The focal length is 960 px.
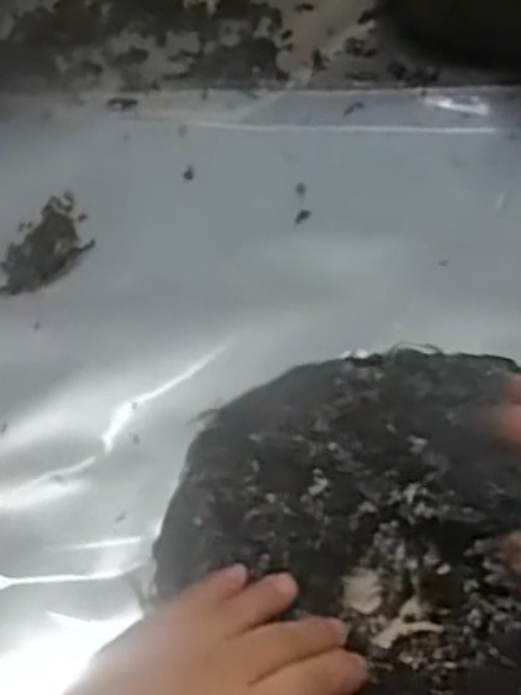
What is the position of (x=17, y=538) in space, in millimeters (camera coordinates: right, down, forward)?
(-133, 104, 522)

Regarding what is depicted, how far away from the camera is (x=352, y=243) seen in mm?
650

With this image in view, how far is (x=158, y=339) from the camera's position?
607mm

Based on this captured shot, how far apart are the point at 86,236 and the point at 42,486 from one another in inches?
7.56

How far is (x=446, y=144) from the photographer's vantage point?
698mm

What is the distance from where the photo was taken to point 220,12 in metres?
0.821

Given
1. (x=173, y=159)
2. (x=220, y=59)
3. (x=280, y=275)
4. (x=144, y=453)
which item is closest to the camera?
(x=144, y=453)

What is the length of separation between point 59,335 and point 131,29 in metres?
0.338

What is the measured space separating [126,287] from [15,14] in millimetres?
353

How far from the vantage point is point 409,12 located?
2.583 feet

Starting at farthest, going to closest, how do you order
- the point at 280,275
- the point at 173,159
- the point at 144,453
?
1. the point at 173,159
2. the point at 280,275
3. the point at 144,453

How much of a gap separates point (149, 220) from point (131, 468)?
0.651ft

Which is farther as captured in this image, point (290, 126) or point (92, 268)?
point (290, 126)

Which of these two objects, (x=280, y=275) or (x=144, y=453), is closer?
(x=144, y=453)

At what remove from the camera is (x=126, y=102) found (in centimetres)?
74.6

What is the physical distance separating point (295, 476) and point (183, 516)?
5.4 cm

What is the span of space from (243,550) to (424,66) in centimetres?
48.1

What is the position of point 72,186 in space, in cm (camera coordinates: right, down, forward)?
(-13.6, -11.7, 68.4)

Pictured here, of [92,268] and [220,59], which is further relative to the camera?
[220,59]

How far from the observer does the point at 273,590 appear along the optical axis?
0.412m

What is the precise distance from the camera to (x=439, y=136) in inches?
27.65

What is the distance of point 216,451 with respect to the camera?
0.450 metres

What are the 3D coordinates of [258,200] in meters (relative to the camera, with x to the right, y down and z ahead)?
(-0.002, -0.104, 0.676)
